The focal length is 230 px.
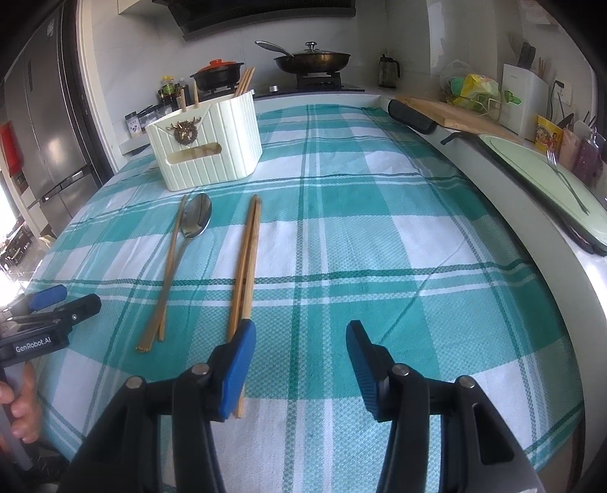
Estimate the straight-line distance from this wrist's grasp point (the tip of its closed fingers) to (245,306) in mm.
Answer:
61

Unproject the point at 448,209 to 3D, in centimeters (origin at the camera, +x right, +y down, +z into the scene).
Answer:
(17.8, -6.4, 23.4)

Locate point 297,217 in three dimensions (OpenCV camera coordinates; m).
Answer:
(-0.002, -0.049, 0.247)

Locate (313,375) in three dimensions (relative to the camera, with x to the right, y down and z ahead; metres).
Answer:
(0.009, 0.071, 0.134)

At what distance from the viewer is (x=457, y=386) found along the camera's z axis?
6.1 cm

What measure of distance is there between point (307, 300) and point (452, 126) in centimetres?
38.4

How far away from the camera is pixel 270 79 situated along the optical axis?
967 millimetres

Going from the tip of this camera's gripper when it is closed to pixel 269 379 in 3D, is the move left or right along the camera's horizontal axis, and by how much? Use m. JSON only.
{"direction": "left", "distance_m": 0.020}

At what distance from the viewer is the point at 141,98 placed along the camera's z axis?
0.72 m

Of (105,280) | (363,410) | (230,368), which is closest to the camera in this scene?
(230,368)

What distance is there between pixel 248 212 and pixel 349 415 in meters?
0.23

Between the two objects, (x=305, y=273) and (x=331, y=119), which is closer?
(x=305, y=273)

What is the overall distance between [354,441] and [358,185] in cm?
27.2

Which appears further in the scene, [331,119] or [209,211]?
[331,119]

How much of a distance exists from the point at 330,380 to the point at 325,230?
142mm

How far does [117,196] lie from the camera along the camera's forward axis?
38.6 centimetres

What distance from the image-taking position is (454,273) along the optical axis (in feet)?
0.57

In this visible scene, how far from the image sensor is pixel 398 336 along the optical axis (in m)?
0.14

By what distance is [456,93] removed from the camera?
0.48 meters

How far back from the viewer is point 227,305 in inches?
7.02

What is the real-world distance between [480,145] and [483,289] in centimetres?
21.7

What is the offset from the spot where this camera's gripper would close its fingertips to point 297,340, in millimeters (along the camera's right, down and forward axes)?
(-3, 17, 24)

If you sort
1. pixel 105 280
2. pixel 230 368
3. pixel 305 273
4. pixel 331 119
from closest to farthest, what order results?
pixel 230 368
pixel 305 273
pixel 105 280
pixel 331 119

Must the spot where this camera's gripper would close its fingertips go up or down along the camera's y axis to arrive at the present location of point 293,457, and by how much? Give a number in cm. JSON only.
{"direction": "down", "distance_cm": 7.4}

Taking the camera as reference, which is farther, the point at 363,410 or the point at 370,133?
the point at 370,133

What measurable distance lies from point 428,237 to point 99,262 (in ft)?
1.35

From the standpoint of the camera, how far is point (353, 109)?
609 mm
